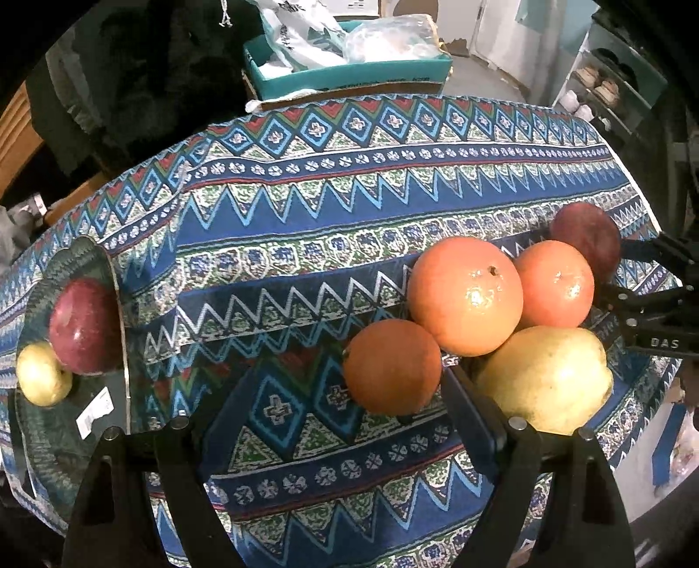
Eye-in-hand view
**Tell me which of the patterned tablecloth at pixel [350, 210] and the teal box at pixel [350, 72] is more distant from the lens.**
The teal box.

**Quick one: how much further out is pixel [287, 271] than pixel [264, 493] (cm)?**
5.2 cm.

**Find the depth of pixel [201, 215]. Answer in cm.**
15.4 cm.

